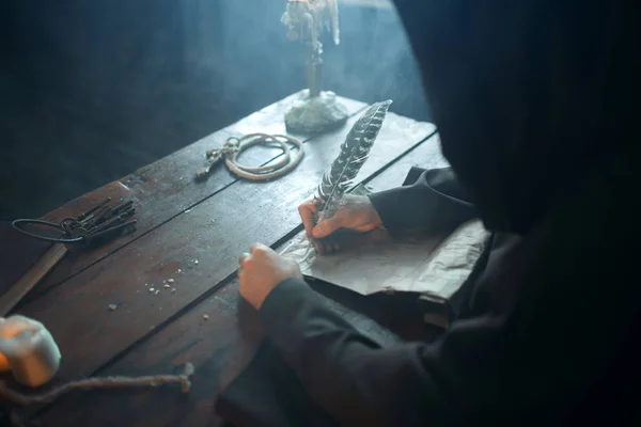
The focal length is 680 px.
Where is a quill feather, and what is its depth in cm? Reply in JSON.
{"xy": [350, 158], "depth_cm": 126.5}
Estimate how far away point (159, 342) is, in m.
1.082
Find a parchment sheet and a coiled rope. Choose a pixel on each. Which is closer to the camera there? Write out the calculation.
Parchment sheet: pixel (396, 263), depth ≈ 117.6 cm
Coiled rope: pixel (256, 171), depth ≈ 150.4 cm
Compare the depths: 117.6 < 150.4
Closer: parchment sheet
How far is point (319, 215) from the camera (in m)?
1.268
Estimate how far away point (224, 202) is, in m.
1.414
